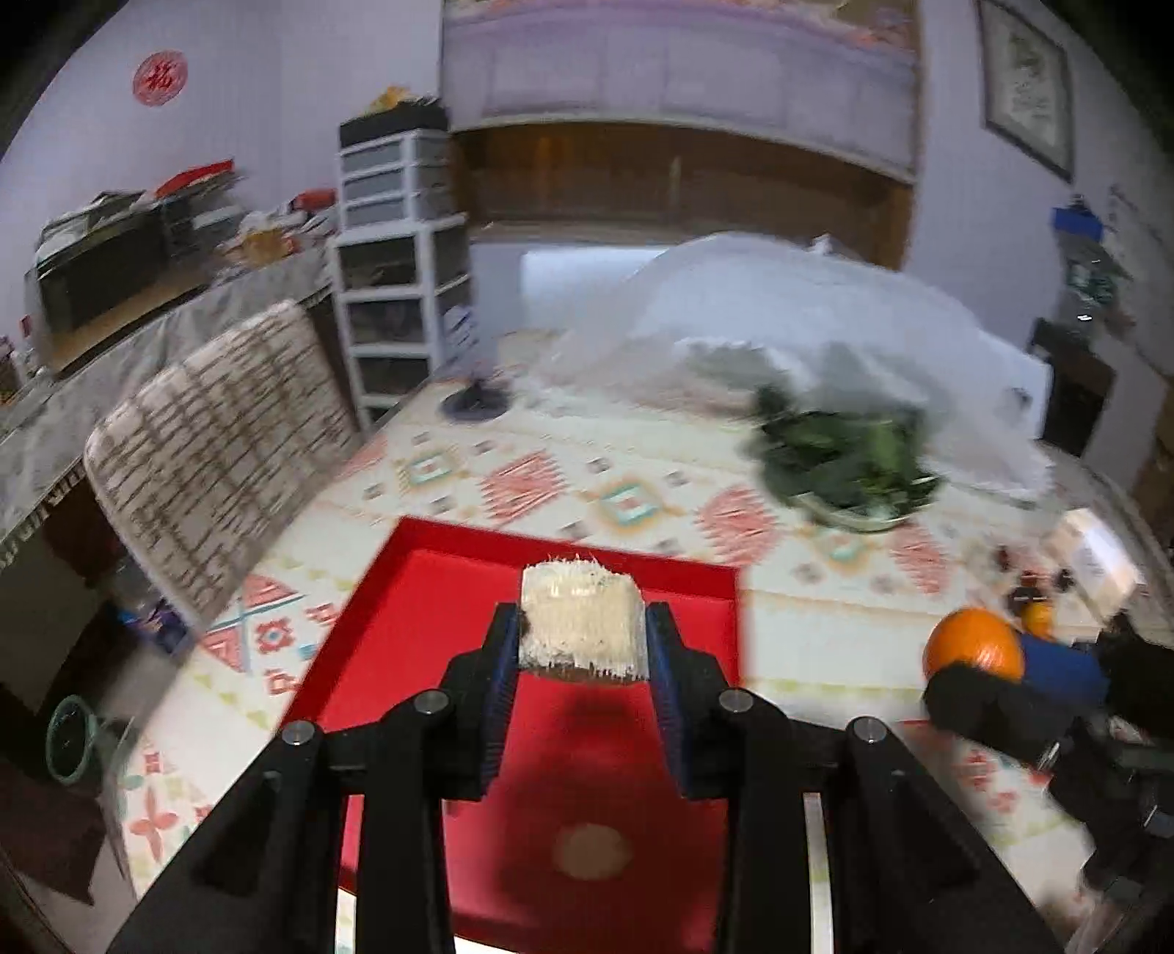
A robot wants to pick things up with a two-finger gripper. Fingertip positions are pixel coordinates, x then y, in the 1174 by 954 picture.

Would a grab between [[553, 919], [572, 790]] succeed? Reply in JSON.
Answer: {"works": true}

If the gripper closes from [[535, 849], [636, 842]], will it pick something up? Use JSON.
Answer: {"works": true}

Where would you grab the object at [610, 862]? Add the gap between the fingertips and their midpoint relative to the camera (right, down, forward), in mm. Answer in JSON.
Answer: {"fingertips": [[537, 836], [640, 875]], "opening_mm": 52, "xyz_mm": [2, 166, 160]}

